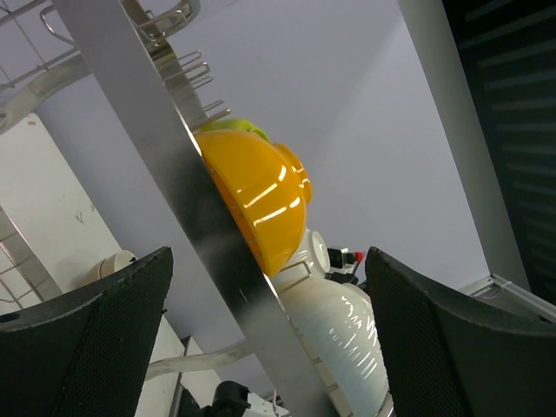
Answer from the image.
viewer distance to pixel (x=265, y=327) (meters): 0.216
viewer distance to pixel (x=405, y=168) (meters): 0.992
est. distance pixel (x=405, y=168) to pixel (x=467, y=74) (meters): 2.032
farther one between pixel (x=467, y=74) and pixel (x=246, y=247): pixel (x=467, y=74)
which nearer pixel (x=383, y=281) vs pixel (x=342, y=26): pixel (x=383, y=281)
pixel (x=383, y=281) to pixel (x=265, y=327) dist (meters): 0.117
pixel (x=483, y=87) observed depth (meters): 2.426
